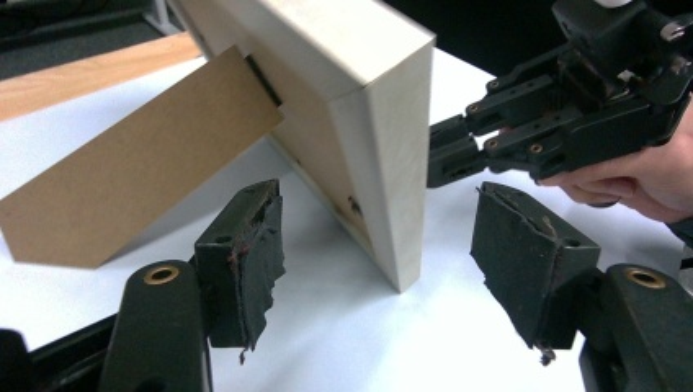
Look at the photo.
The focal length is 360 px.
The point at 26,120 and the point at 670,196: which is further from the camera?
The point at 26,120 is farther.
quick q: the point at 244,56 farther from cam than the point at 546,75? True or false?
false
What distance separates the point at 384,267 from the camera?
Roughly 233 mm from the viewpoint.
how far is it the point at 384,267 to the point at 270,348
86 mm
